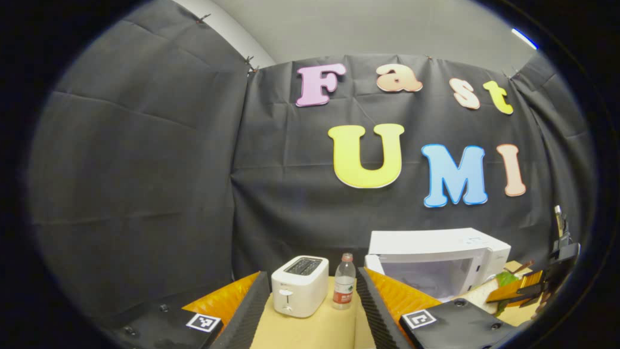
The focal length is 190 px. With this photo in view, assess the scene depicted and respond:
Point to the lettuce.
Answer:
(504,278)

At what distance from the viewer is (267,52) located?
7.223 feet

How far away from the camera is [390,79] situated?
88.7 cm

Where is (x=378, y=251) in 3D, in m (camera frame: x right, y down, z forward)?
(0.180, 0.226, 0.439)

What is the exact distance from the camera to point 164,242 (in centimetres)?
51.5

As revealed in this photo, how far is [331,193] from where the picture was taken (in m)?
0.82

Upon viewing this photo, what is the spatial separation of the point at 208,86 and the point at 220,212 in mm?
719

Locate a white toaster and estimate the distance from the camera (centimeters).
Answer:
[300, 286], 42.4 centimeters

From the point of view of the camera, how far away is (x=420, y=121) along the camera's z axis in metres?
0.79

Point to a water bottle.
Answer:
(344,281)

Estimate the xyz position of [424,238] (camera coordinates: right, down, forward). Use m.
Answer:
(0.369, 0.226, 0.502)

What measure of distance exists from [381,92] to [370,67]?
0.24 m

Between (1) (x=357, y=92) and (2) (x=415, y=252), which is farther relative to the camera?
(1) (x=357, y=92)

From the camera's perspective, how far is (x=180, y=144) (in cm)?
64.7

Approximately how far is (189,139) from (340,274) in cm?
82.6

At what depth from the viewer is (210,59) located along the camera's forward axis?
0.76 metres

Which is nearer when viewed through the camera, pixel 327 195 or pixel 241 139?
pixel 327 195

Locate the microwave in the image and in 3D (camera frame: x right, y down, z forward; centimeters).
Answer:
[436,249], at (33.7, 21.8, 38.9)

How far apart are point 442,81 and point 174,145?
55.69 inches

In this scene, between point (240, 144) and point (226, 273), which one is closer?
point (226, 273)

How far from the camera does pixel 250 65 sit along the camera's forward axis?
3.607 feet
